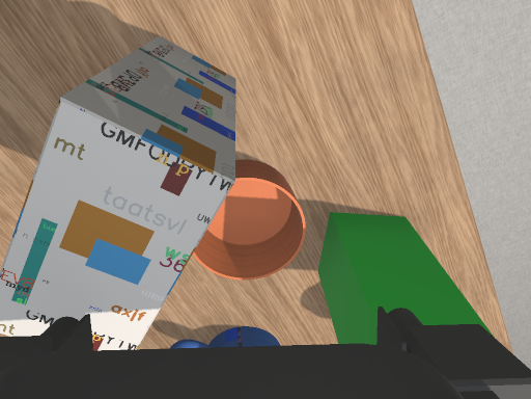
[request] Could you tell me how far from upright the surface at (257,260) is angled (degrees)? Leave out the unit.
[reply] 5
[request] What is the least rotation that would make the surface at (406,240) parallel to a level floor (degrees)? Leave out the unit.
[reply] 90
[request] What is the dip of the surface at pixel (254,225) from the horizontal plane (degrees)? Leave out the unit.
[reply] 0
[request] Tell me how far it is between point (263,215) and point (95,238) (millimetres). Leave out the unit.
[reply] 202
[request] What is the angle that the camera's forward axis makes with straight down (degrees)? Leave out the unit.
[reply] 28
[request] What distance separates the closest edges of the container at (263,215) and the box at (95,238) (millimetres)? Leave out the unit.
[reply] 10
